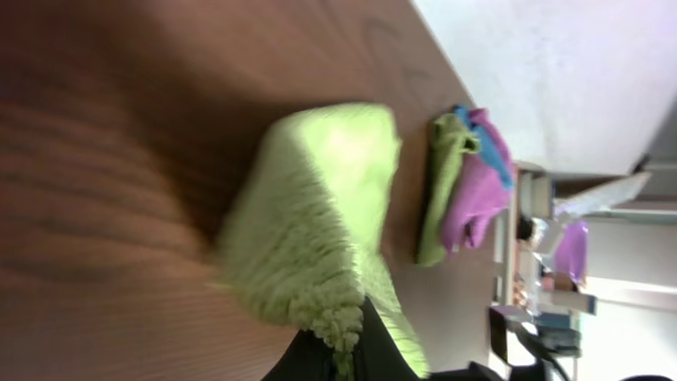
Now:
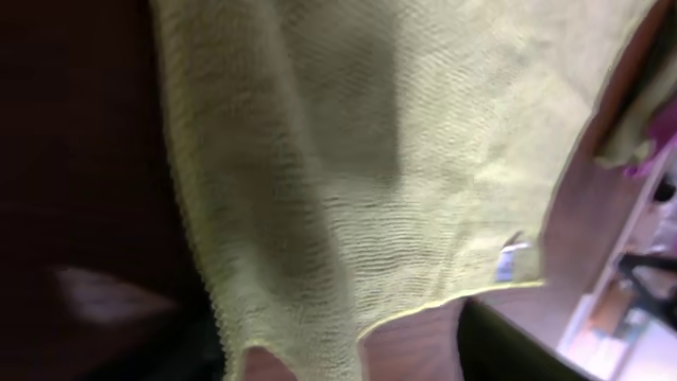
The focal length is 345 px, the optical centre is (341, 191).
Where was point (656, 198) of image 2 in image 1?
[522, 235]
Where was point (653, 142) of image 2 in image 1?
[445, 246]
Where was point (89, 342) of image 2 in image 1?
out of view
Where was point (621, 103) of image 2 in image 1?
[419, 220]
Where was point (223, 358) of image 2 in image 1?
on the gripper
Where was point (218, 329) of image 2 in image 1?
on the gripper
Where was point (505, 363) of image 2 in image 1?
on the gripper
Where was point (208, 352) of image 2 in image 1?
on the gripper
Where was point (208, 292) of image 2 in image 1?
on the gripper
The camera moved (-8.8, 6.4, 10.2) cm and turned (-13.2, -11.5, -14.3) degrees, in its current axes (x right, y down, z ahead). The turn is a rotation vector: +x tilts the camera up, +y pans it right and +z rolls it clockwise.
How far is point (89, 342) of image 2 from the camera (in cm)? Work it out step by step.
Match in image 1: out of view, so can't triangulate
Estimated depth ≈ 7.7 cm
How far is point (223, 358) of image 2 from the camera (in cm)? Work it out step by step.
Match in image 1: it moves with the camera, so can't triangulate
Estimated depth ≈ 9.0 cm
